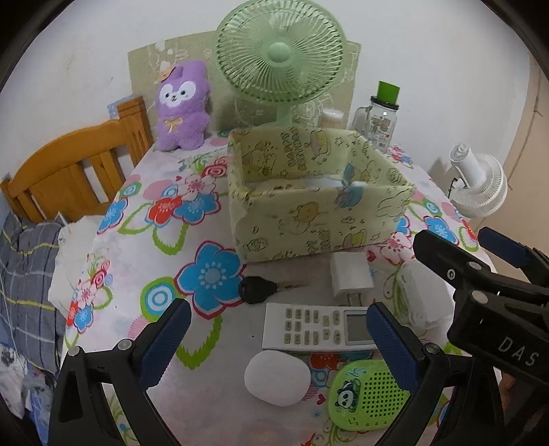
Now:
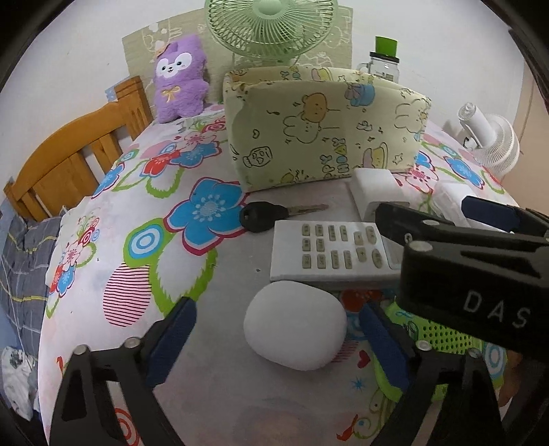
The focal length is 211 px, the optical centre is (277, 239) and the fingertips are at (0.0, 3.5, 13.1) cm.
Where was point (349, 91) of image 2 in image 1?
[339, 197]
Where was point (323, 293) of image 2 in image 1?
[296, 360]
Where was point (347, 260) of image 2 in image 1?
[315, 338]
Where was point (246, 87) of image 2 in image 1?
[251, 199]
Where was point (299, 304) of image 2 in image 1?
[281, 365]
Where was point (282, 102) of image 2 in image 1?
[280, 209]
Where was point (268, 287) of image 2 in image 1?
[260, 353]
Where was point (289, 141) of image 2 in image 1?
[282, 233]
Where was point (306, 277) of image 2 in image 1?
[286, 348]
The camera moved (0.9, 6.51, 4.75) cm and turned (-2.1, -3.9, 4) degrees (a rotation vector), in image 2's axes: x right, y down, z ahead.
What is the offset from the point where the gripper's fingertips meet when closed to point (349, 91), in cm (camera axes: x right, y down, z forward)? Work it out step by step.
Same point in image 1: (339, 197)
Lens distortion: too large to triangulate
Depth ~ 12.4 cm
Right of the camera ~ 5.5 cm
Down from the camera ~ -11.3 cm
From the fingertips = (right, down, depth) - fingertips = (5.5, -11.3, 12.4) - (0.0, 3.5, 13.1) = (5.5, -14.8, -0.7) cm
Between the fingers? no
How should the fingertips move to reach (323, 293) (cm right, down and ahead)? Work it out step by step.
Same point in image 1: (296, 360)
Lens distortion: too large to triangulate
Depth ~ 11.3 cm
Right of the camera ~ 2.6 cm
Down from the camera ~ 3.0 cm
From the fingertips = (right, down, depth) - fingertips = (2.6, 3.0, 11.3) - (0.0, 3.5, 13.1) = (2.6, -0.5, -1.8) cm
Between the fingers? maybe
